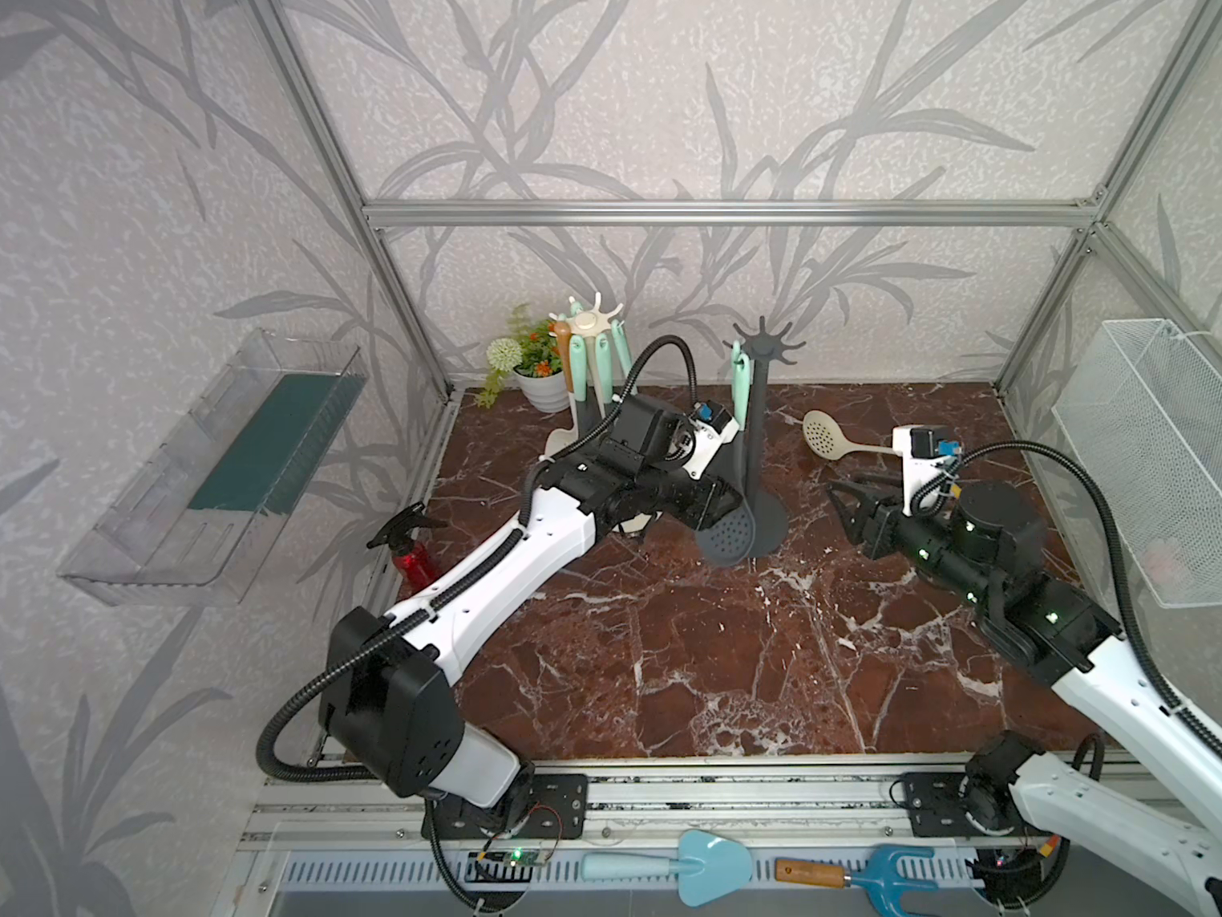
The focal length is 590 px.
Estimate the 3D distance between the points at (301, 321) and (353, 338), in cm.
12.9
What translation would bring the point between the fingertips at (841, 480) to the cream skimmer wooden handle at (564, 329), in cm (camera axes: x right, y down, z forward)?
-33.6, -18.4, 2.4
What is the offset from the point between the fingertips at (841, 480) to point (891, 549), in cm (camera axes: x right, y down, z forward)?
3.8, 7.0, -6.6
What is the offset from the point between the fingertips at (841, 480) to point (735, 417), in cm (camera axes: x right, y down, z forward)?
-12.4, -7.5, 3.1
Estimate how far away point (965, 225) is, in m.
1.007
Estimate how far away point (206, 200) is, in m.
0.686
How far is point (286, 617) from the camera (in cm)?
81.8
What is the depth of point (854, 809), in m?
0.762
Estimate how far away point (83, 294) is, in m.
0.546
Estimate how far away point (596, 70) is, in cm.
81.8
